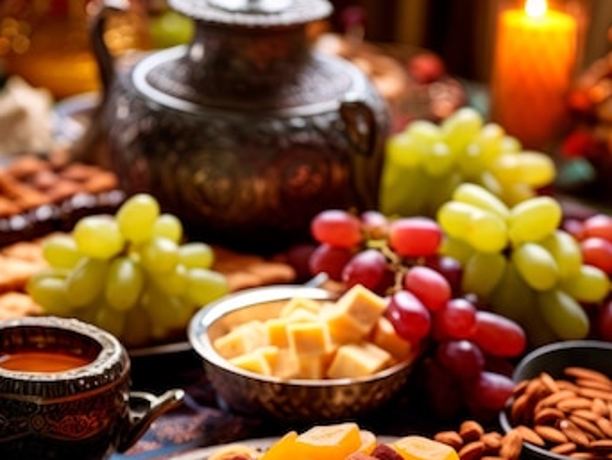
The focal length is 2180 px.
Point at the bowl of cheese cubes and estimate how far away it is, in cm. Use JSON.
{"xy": [301, 351], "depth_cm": 123.6}
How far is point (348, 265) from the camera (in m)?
1.320
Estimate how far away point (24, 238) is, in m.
1.437
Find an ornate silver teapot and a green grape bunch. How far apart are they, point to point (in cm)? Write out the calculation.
Ornate silver teapot: at (242, 113), depth ≈ 143.1 cm
Green grape bunch: at (127, 272), depth ≈ 130.0 cm
Gap in the image plane ≈ 12.7 cm
Depth gap = 143.1 - 130.0 = 13.1 cm
Distance = √(gap in the image plane² + depth gap²) = √(12.7² + 13.1²) = 18.2 cm
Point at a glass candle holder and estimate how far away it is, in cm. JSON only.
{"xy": [539, 20], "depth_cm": 166.0}
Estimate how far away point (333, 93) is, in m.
1.458
